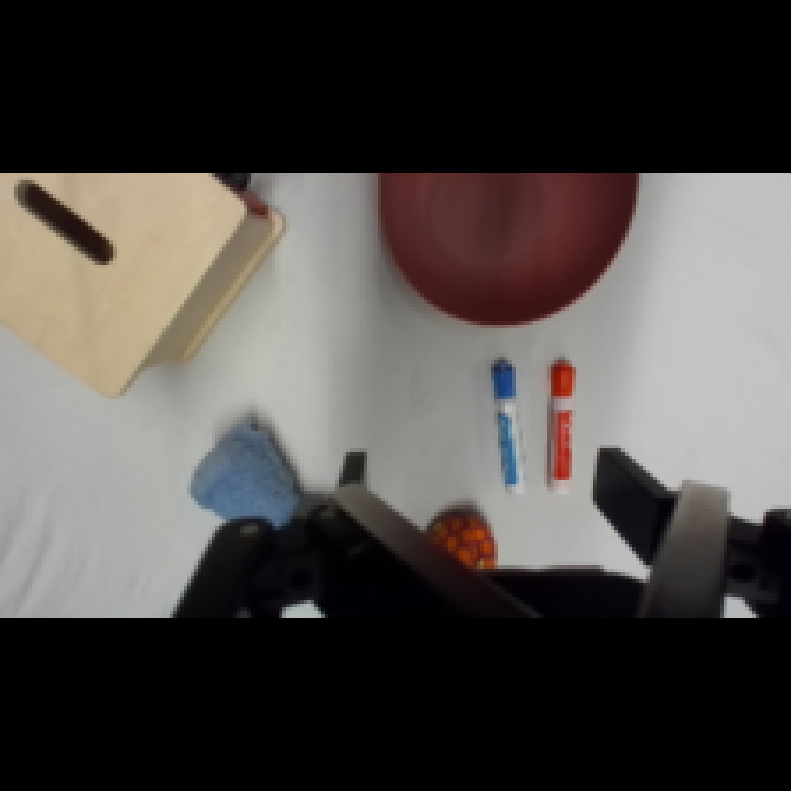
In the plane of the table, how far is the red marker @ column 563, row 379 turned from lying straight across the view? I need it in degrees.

85

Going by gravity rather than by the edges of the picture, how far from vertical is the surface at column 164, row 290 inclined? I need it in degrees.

89

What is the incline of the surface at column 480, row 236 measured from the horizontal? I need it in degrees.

1

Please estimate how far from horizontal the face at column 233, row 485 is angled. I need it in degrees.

23

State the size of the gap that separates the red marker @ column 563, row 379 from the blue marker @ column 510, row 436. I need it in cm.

2.4

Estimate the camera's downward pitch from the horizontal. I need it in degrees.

76

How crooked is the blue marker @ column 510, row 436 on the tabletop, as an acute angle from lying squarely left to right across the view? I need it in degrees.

79

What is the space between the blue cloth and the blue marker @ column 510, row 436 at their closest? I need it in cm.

18.2

